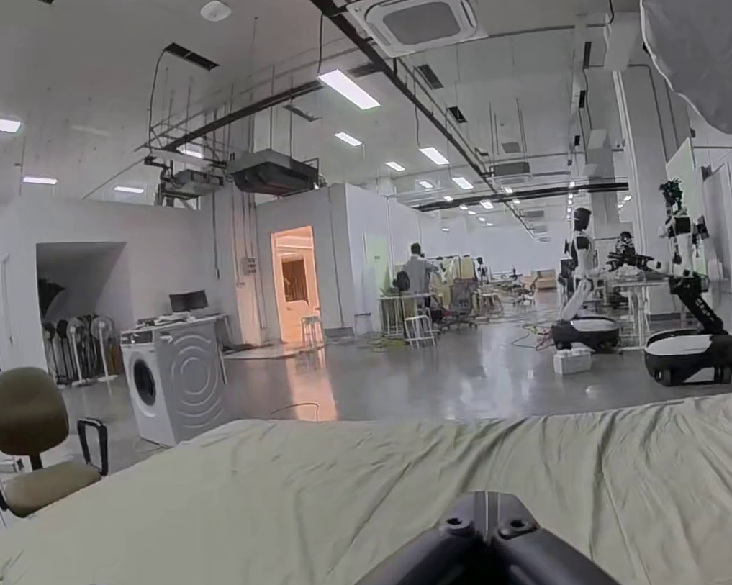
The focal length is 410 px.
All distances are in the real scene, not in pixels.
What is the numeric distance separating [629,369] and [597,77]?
5867mm

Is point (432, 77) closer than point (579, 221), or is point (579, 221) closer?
point (579, 221)

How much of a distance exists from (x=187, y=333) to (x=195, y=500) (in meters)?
2.150

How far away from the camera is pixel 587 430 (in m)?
0.919

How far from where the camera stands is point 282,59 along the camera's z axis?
21.488ft

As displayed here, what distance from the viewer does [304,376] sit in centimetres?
502.1

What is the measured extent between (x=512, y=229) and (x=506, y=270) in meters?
0.801

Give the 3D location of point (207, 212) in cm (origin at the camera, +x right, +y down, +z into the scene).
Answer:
(-344.4, -168.8, 843.2)

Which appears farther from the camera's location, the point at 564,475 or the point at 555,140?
the point at 555,140

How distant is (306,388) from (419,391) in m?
1.383

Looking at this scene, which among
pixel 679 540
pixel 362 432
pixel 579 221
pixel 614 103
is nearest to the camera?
pixel 679 540

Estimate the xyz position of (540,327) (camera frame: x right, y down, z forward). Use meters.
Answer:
(2.576, 0.504, 5.642)

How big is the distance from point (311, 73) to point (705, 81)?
23.491ft

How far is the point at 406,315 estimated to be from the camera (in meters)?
6.713

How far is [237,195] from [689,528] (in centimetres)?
889.2

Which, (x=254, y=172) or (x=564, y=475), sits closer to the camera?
(x=564, y=475)

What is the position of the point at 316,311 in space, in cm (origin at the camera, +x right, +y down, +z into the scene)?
(-100.5, 36.1, 824.6)

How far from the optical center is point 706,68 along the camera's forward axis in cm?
79.6

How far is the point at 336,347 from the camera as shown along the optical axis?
7.134 metres

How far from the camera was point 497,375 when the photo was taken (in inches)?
144.97

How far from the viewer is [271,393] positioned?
4.297m

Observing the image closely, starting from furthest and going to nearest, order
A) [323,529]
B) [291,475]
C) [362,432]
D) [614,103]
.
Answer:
[614,103], [362,432], [291,475], [323,529]

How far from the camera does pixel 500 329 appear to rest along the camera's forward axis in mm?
6277
